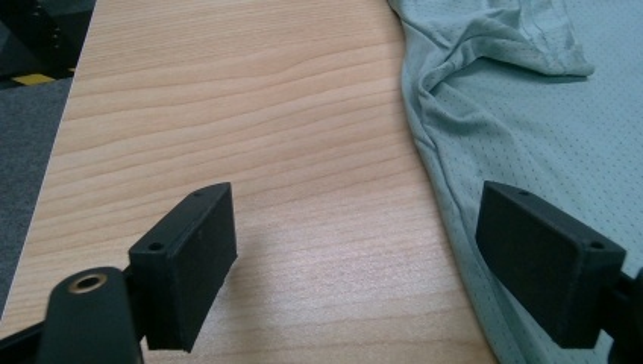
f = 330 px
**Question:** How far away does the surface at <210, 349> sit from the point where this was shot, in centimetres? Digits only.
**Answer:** 9.5

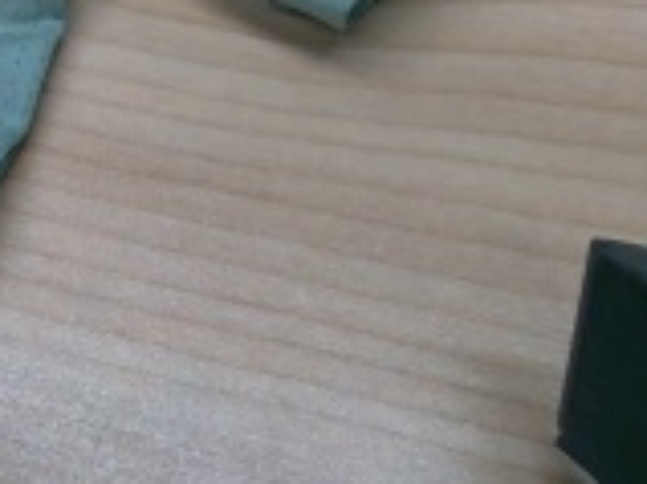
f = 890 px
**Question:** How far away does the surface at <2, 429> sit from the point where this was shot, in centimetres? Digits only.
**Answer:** 10.4

